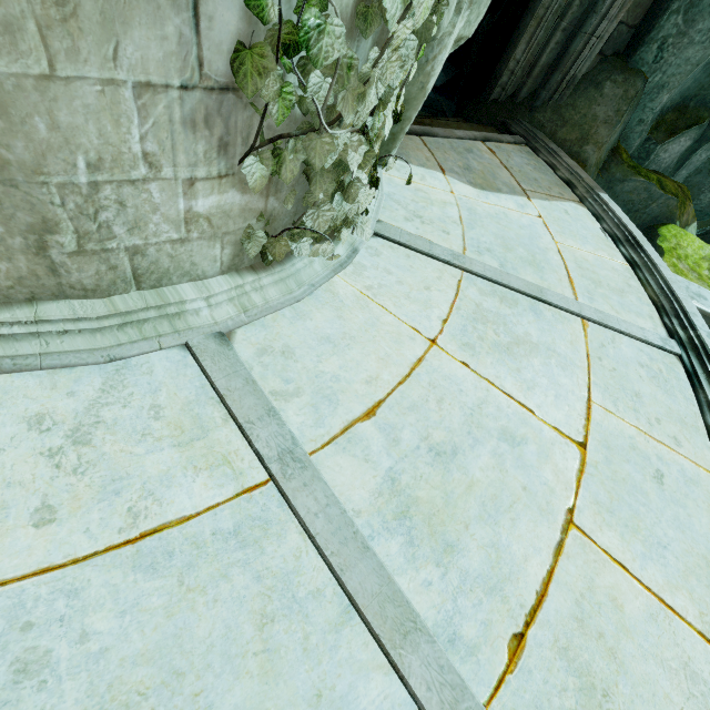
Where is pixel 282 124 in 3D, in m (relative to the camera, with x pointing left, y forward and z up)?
(0.38, 1.86, 1.21)

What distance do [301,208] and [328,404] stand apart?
137 centimetres

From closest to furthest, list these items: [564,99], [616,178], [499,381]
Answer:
[499,381] < [564,99] < [616,178]

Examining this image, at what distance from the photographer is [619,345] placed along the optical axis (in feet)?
12.3

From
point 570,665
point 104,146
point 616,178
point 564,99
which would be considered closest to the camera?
point 104,146

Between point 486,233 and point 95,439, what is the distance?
4.21 metres

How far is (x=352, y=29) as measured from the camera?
1.79 m

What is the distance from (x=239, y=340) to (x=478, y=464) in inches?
71.3

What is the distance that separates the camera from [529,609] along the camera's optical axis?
1.97 m

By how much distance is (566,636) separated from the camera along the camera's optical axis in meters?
1.95

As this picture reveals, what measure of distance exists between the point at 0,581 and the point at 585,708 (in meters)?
2.73

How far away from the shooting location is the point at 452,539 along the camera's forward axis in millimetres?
2051

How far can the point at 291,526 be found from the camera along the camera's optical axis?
1.83m

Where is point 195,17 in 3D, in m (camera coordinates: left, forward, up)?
(0.58, 1.30, 1.23)

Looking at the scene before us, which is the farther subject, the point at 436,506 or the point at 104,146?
the point at 436,506

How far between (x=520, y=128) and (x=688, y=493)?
6.73 meters

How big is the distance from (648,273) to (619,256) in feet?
1.41

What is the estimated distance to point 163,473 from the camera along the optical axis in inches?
70.6

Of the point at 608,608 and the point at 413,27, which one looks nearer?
the point at 413,27

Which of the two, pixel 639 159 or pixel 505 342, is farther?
pixel 639 159

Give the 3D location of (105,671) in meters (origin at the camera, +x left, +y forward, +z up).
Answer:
(0.95, 1.36, -1.21)

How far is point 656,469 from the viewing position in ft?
9.45

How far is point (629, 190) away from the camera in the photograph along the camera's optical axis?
7.05m
